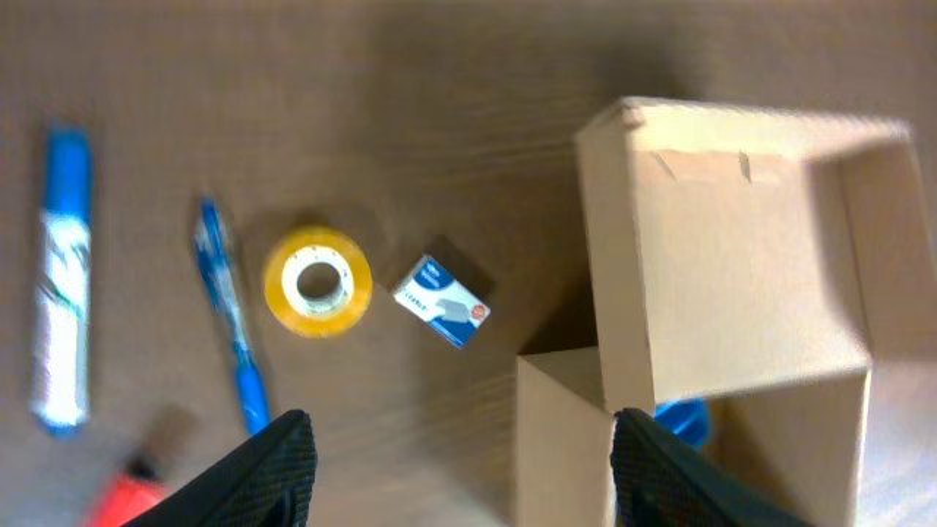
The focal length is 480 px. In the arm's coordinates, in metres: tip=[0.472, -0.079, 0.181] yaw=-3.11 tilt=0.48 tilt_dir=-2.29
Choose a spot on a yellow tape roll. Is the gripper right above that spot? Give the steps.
Yellow tape roll: at (316, 316)
Where the gripper would land: (360, 293)
Offset right in the picture ≈ -0.022 m
Offset up in the picture ≈ -0.012 m
Picture right, in the arm's axes = (cos(yaw), sin(yaw)) = (cos(-3.11), sin(-3.11)) = (-1.000, -0.032)
Picture up, in the arm's axes = (-sin(yaw), cos(yaw)) = (0.032, -1.000)
Move = offset right · picture right + offset up · picture up = -0.022 · (-1.000, -0.032) + (-0.012) · (0.032, -1.000) = (0.022, 0.013) m
Goal = tip + move = (0.472, -0.079) + (0.022, 0.013) = (0.494, -0.066) m
Length of the move = √(0.022² + 0.013²) = 0.026 m
Lined up (within 0.02 m)? 0.026 ≥ 0.02, so no
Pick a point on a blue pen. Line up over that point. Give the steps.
Blue pen: at (210, 233)
Where the gripper would land: (360, 293)
Offset right in the picture ≈ -0.073 m
Offset up in the picture ≈ 0.032 m
Picture right, in the arm's axes = (cos(yaw), sin(yaw)) = (cos(-3.11), sin(-3.11)) = (-1.000, -0.032)
Picture up, in the arm's axes = (-sin(yaw), cos(yaw)) = (0.032, -1.000)
Move = offset right · picture right + offset up · picture up = -0.073 · (-1.000, -0.032) + 0.032 · (0.032, -1.000) = (0.074, -0.030) m
Goal = tip + move = (0.472, -0.079) + (0.074, -0.030) = (0.546, -0.109) m
Length of the move = √(0.074² + (-0.030)²) = 0.080 m
Already lined up (within 0.02 m)? 0.080 ≥ 0.02, so no
